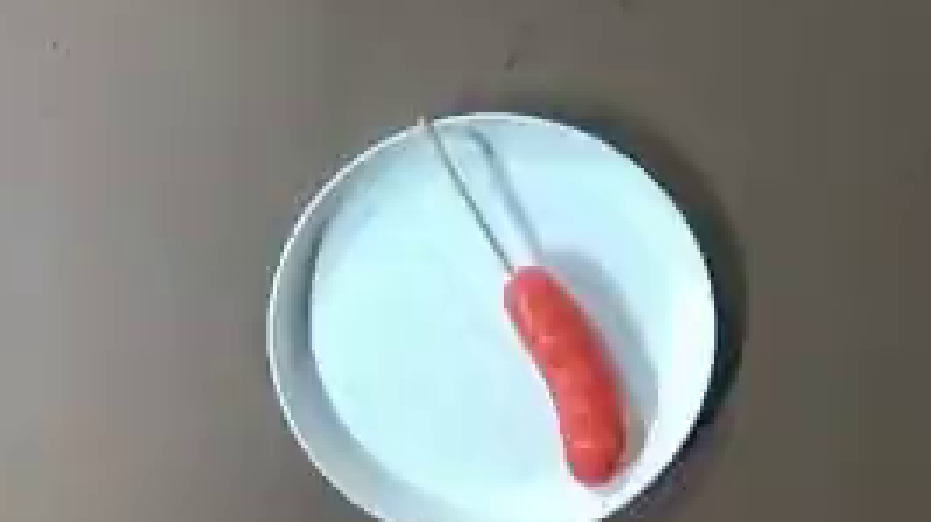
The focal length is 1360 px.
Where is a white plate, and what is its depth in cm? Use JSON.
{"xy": [411, 394], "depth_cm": 57.8}
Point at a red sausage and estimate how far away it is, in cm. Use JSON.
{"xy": [551, 324], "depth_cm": 54.5}
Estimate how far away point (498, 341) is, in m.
0.571
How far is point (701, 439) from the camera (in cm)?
57.5
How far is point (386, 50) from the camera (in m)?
0.560
